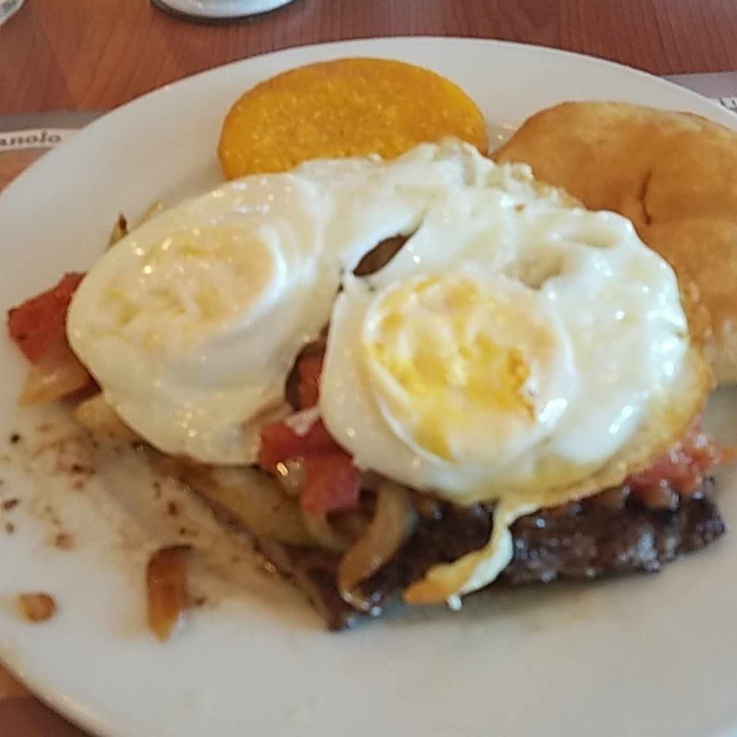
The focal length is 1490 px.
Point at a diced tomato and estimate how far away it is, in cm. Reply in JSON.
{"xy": [318, 466], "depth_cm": 38.4}
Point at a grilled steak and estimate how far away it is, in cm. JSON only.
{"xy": [536, 546], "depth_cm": 38.2}
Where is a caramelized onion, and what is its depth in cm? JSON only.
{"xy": [249, 501], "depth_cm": 39.5}
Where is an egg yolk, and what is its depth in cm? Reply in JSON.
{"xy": [449, 363], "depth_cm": 36.7}
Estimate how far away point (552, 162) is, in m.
0.46
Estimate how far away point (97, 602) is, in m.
0.38
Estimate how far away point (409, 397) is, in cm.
36.5
